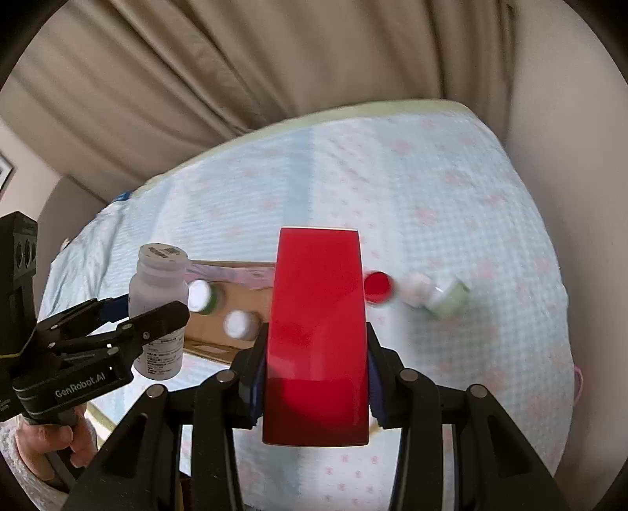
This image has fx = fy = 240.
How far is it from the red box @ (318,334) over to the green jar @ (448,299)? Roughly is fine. about 311 mm
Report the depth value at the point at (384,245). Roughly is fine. about 409 mm
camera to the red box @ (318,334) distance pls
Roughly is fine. about 101 mm
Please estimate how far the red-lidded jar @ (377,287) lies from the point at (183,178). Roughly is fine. about 763 mm
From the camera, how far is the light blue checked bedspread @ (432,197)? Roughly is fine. about 413 mm
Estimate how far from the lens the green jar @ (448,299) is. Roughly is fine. about 334 mm
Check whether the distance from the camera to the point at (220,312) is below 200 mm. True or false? false
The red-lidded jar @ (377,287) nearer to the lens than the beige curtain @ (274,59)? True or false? true
